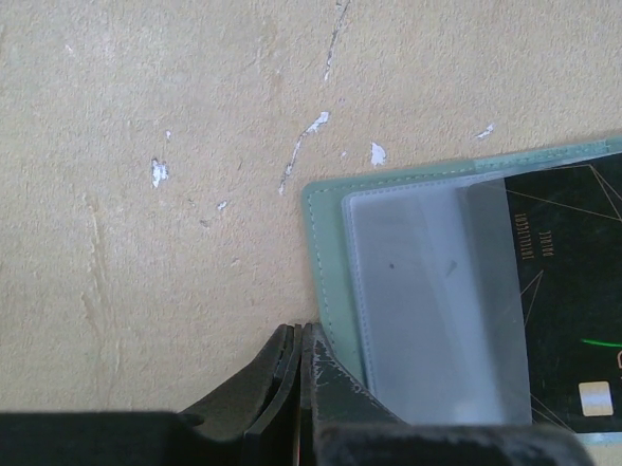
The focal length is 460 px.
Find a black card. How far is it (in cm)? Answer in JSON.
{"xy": [610, 377], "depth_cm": 13.9}
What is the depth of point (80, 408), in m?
0.151
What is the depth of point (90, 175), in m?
0.145
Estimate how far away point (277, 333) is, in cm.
13.0
